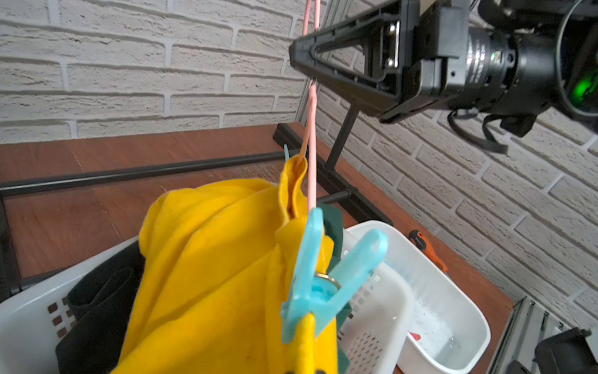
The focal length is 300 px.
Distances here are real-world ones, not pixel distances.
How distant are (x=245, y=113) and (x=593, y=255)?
81.8 centimetres

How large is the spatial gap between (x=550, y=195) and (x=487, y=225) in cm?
12.8

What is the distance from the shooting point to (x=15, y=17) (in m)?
0.457

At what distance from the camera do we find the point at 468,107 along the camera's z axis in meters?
0.251

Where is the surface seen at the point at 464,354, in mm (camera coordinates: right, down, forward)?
(232, 221, 400)

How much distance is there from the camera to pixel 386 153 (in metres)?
0.813

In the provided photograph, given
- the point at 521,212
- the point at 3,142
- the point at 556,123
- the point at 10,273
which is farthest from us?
the point at 521,212

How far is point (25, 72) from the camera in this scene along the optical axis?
49.2cm

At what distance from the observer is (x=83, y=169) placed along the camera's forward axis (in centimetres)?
48.9

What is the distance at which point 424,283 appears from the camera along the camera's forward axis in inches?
19.88

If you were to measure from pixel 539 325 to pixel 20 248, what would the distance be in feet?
2.845

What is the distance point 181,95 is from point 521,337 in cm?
82.6

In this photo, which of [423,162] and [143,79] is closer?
[143,79]

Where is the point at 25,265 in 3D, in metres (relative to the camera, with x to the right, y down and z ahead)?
(-0.311, 0.085, 0.342)

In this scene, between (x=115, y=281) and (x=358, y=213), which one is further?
(x=358, y=213)

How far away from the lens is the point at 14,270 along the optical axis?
1.020 feet

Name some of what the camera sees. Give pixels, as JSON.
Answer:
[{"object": "yellow shirt", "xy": [199, 306]}]

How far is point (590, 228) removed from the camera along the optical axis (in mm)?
543
